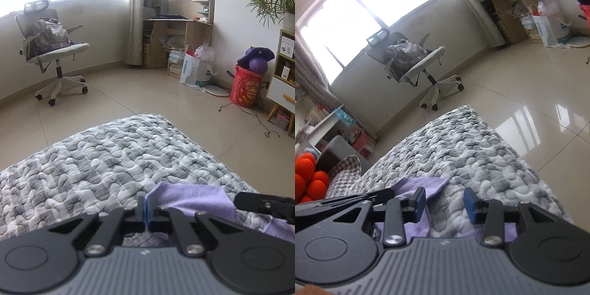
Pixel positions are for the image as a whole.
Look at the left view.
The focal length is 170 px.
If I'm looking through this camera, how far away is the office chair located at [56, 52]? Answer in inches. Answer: Depth: 42.0in.
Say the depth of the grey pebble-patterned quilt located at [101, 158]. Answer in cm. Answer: It's roughly 22.2cm from the lens.
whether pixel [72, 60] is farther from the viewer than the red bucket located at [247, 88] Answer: Yes.
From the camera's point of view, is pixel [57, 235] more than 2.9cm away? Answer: Yes.
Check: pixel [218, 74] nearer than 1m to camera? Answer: No.
